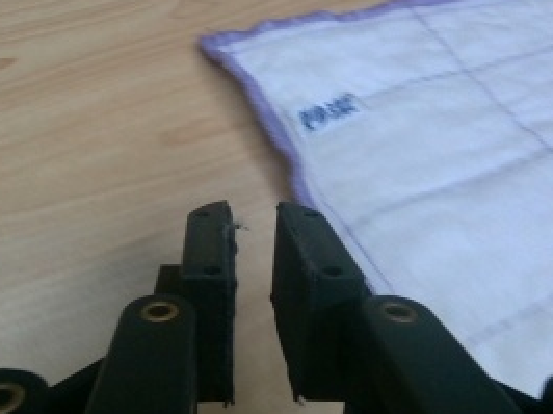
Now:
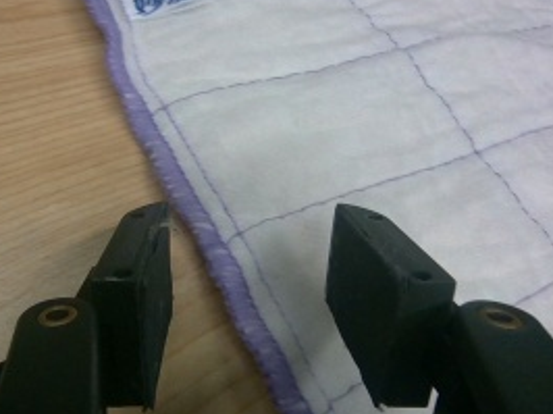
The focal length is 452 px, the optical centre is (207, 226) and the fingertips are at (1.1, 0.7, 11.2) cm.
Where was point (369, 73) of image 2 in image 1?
[527, 181]
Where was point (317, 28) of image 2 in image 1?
[469, 132]
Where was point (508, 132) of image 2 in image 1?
out of view
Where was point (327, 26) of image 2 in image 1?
[478, 129]
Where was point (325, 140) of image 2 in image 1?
[500, 257]
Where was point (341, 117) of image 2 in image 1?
[510, 230]
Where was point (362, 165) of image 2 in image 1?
[538, 281]
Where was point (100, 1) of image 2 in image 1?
[276, 123]
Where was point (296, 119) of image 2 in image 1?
[471, 236]
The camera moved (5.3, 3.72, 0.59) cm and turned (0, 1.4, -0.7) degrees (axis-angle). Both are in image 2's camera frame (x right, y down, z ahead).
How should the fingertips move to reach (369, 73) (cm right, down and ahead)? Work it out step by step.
Same point in image 1: (527, 181)
Lens distortion: small
Corrected for the turn = (527, 181) rotated by (0, -1.4, 0.7) degrees = (511, 186)
Disparity in x = 511 - 369 = 142 px
Pixels from centre = 511 - 207 = 304 px
Depth = (focal length * move right - pixels from centre * move ahead) / disparity = (452 * 5.3 - 304 * 0.59) / 142 = (2395.6 - 179.36) / 142 = 2216.24 / 142 = 15.6 cm
Right of the camera = (x - centre x) * depth / focal length = (369 - 207) * 15.6 / 452 = 5.6 cm
Down from the camera = (y - centre y) * depth / focal length = (73 - 226) * 15.6 / 452 = -5.3 cm
From the fingertips = (right, down, depth) - fingertips = (5.6, -5.3, 15.6) - (1.1, 0.7, 11.2) = (4.5, -6.0, 4.4) cm
Would the fingertips close on that exact spot? no
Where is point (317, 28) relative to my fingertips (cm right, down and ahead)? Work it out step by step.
Same point in image 1: (469, 132)
Lens distortion: small
Corrected for the turn = (469, 132) rotated by (0, -1.4, 0.7) degrees = (456, 136)
Disparity in x = 456 - 317 = 139 px
Pixels from centre = 456 - 207 = 249 px
Depth = (focal length * move right - pixels from centre * move ahead) / disparity = (452 * 5.3 - 249 * 0.59) / 139 = (2395.6 - 146.91) / 139 = 2248.69 / 139 = 16.2 cm
Right of the camera = (x - centre x) * depth / focal length = (317 - 207) * 16.2 / 452 = 3.9 cm
Down from the camera = (y - centre y) * depth / focal length = (28 - 226) * 16.2 / 452 = -7.1 cm
From the fingertips = (right, down, depth) - fingertips = (3.9, -7.1, 16.2) - (1.1, 0.7, 11.2) = (2.8, -7.8, 5.0) cm
Would the fingertips close on that exact spot? no
